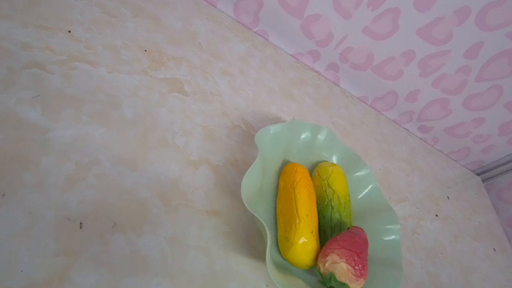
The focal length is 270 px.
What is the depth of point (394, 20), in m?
0.503
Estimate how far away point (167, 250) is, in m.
0.258
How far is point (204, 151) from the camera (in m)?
0.332
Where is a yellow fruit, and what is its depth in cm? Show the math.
Pixel: (297, 199)
Endpoints: (292, 163), (300, 268)
Span in pixels = sqrt((300 - 292)^2 + (268 - 163)^2) = 105 px
Physical span: about 11.8 cm
Depth = focal length * physical span / span in pixels = 270 * 11.8 / 105 = 30.3 cm
